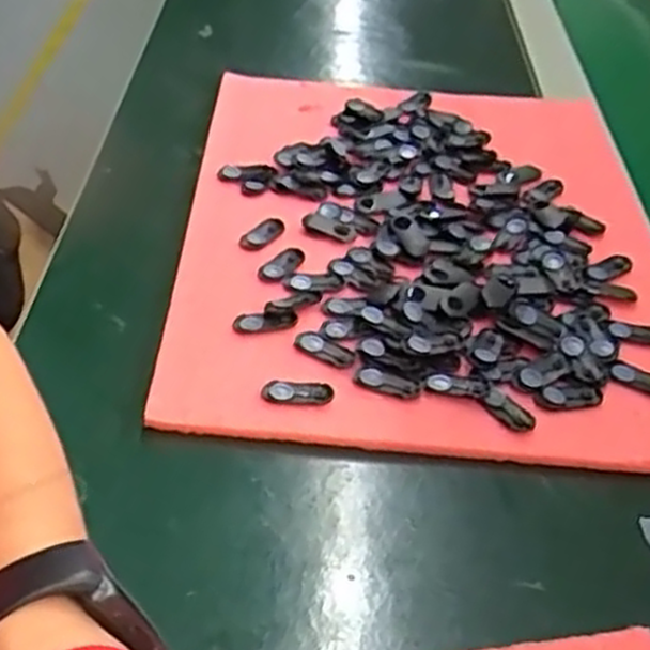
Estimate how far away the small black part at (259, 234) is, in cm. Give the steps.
Endpoints: (242, 248), (282, 221)
Actual size ≈ 2.7 cm
Size in the image = √((282 - 242)² + (248 - 221)²) = 48 px
Focal length ≈ 860 px
Depth = focal length · actual size / size in the image = 860 · 2.7 / 48 = 48.4 cm
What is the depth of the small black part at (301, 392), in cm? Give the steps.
Endpoints: (261, 391), (333, 395)
Actual size ≈ 3.3 cm
Size in the image = √((333 - 261)² + (395 - 391)²) = 72 px
Depth = focal length · actual size / size in the image = 860 · 3.3 / 72 = 39.4 cm
